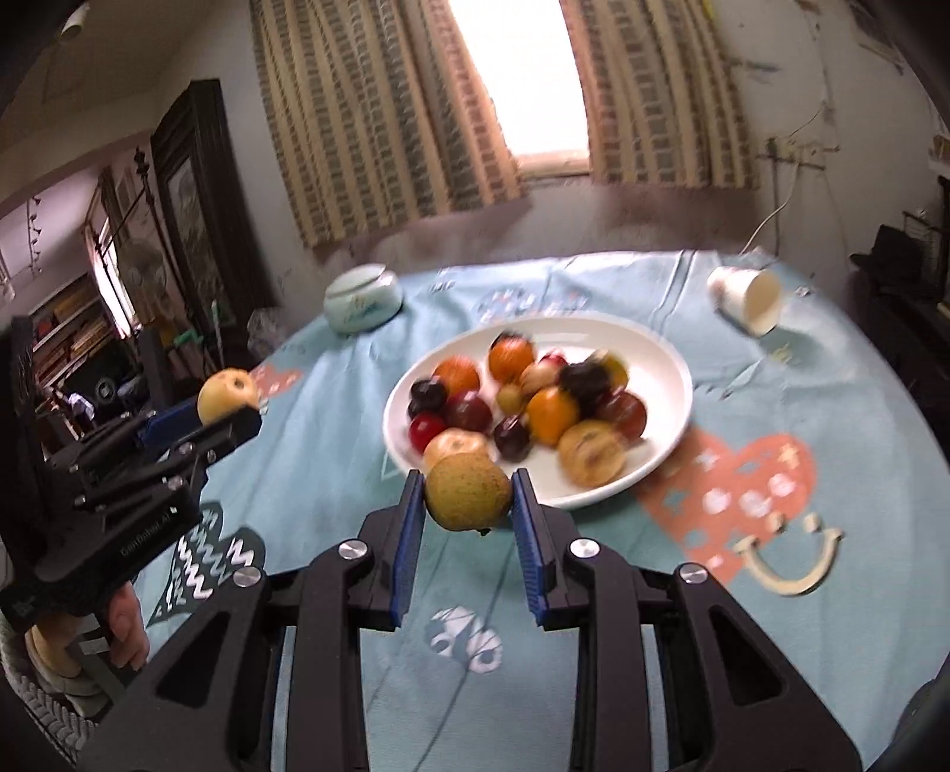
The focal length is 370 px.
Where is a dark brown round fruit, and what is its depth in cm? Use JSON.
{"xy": [512, 438], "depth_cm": 25.6}
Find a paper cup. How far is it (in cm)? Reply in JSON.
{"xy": [747, 296], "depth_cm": 29.7}
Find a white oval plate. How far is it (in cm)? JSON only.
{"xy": [661, 379], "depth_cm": 28.0}
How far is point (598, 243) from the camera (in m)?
0.995
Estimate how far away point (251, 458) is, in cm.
35.4
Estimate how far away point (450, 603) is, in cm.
18.9
